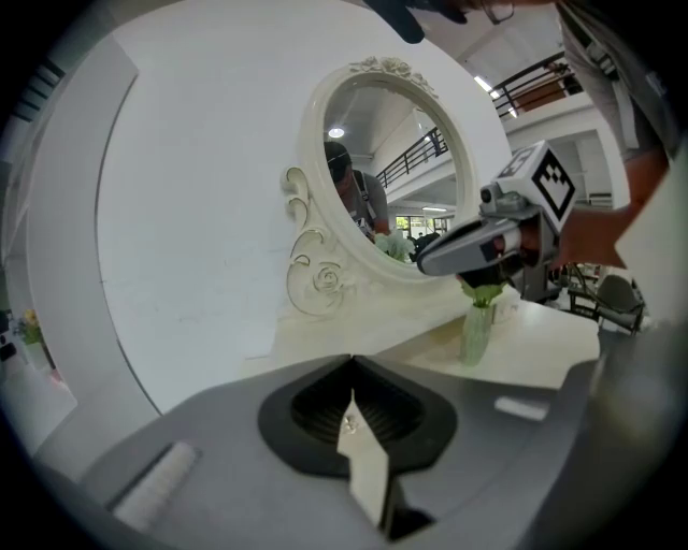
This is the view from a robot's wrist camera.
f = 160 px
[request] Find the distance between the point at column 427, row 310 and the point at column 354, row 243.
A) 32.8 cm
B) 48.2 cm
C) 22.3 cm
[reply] C)
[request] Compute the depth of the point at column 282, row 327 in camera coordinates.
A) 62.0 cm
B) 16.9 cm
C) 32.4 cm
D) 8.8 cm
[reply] C)
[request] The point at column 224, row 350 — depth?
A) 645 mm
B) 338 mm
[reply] B)
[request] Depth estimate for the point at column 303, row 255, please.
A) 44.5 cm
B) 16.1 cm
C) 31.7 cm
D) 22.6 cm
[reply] C)
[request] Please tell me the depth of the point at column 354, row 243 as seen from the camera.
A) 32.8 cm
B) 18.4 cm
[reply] A)
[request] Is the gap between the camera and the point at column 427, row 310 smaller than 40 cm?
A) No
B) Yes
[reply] B)
